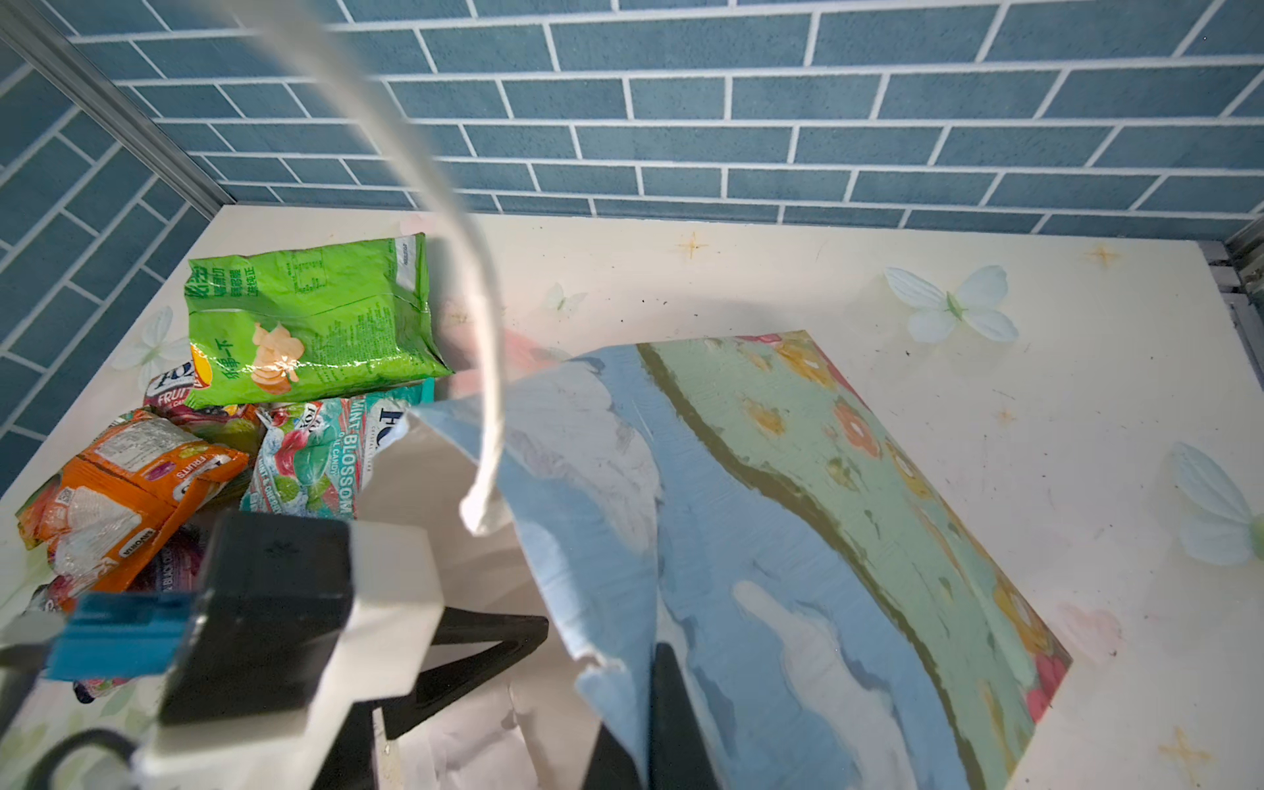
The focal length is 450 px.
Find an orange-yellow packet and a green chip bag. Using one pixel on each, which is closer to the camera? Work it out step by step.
Orange-yellow packet: at (129, 489), depth ≈ 33.7 cm
Green chip bag: at (309, 324), depth ≈ 38.9 cm
Depths: 33.7 < 38.9
Closer to the camera: orange-yellow packet
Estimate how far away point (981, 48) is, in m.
0.33
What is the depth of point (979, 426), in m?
0.36
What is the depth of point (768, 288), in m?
0.44
